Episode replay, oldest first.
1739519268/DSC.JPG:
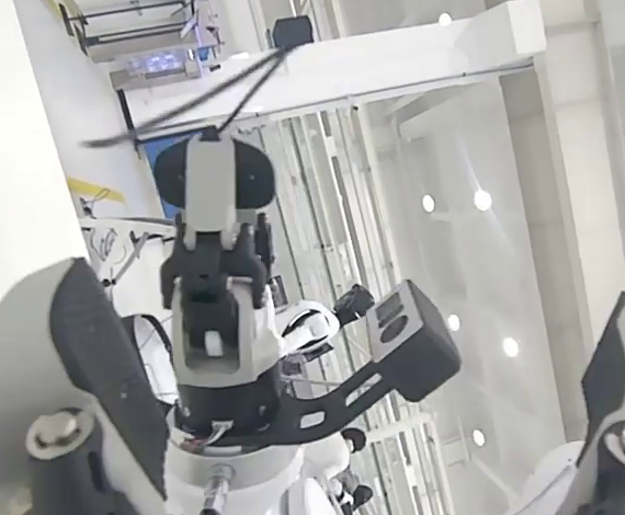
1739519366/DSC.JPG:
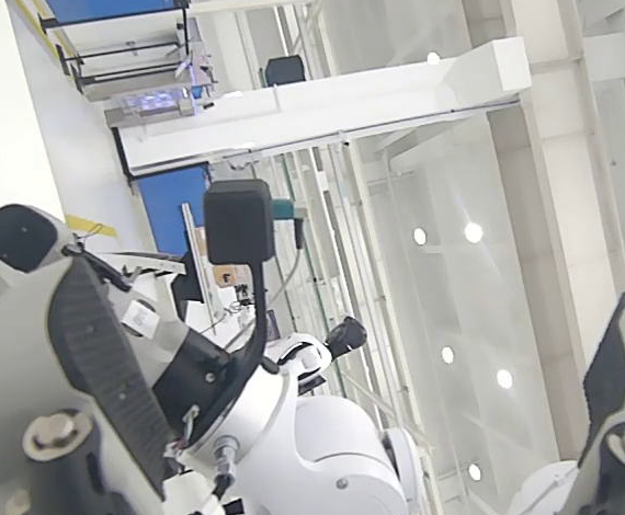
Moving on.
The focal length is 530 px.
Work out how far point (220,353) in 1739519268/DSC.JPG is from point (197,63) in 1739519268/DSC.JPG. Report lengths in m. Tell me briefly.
Looks like 5.4 metres.
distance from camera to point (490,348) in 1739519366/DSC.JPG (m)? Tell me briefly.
Approximately 5.6 metres.
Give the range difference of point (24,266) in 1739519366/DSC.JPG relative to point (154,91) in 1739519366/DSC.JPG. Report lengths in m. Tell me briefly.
Estimated -4.9 metres.
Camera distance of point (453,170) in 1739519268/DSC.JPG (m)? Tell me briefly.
Close to 5.7 metres.
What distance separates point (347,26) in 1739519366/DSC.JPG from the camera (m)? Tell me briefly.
About 6.0 metres.
